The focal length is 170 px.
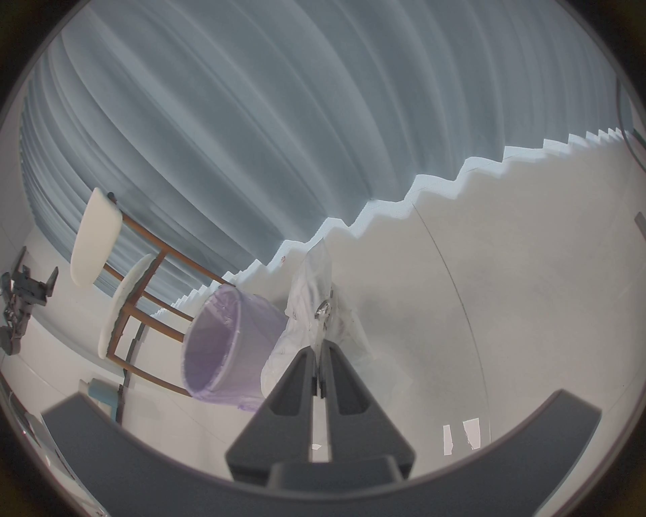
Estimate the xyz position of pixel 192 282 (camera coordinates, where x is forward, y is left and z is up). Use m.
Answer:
(1.031, 0.908, -0.169)

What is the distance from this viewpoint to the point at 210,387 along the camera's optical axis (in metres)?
0.200

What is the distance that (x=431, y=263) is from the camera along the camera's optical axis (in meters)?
0.367

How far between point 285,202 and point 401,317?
1.574 ft

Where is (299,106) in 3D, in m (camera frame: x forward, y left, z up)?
(0.345, 0.056, 0.375)

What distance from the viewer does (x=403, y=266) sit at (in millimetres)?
403

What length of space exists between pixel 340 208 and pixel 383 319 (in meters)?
0.355

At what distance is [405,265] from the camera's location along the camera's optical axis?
0.401 m

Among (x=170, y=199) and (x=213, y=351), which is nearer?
(x=213, y=351)

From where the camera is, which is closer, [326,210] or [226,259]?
[326,210]

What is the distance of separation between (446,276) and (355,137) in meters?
0.414

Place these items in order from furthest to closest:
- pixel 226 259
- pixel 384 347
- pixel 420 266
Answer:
pixel 226 259 > pixel 420 266 > pixel 384 347

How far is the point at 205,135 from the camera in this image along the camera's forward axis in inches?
14.03

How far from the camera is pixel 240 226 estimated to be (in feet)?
2.026

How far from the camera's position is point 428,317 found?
303mm

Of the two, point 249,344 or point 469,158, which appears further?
point 469,158

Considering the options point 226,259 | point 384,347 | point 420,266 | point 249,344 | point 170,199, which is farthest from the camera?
point 226,259

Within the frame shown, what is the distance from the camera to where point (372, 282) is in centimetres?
42.5

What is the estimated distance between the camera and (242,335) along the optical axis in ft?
0.770

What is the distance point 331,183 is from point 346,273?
262 millimetres

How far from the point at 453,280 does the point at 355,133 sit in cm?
43.0

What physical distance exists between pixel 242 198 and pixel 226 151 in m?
0.212

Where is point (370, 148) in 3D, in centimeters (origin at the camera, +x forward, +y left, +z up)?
(41.2, -12.8, 29.3)
